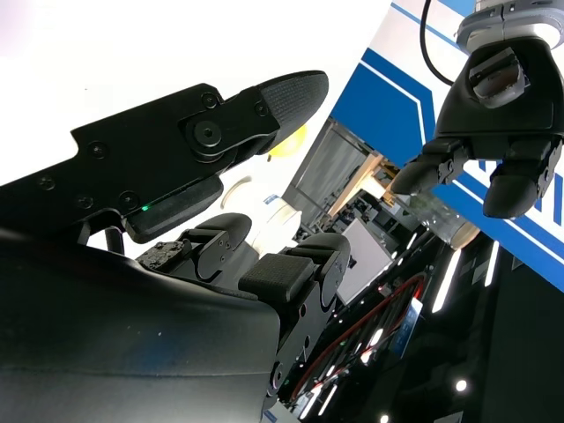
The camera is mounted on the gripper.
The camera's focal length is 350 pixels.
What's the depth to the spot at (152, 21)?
0.23 metres

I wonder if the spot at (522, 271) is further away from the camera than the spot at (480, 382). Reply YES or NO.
YES

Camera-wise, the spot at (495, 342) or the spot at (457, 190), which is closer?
the spot at (457, 190)

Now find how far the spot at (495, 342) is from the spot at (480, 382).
0.44 metres

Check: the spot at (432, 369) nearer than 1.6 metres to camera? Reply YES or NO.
NO

